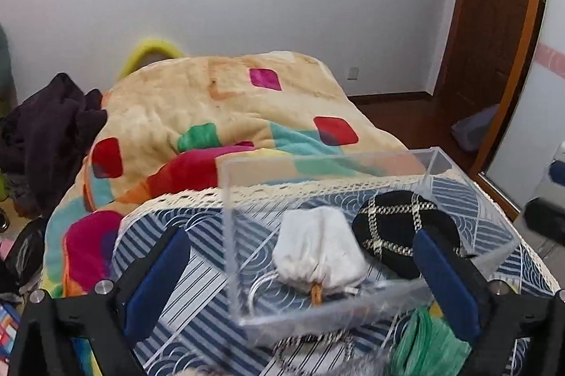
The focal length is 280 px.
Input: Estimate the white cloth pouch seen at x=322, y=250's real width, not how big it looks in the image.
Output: 7.2 centimetres
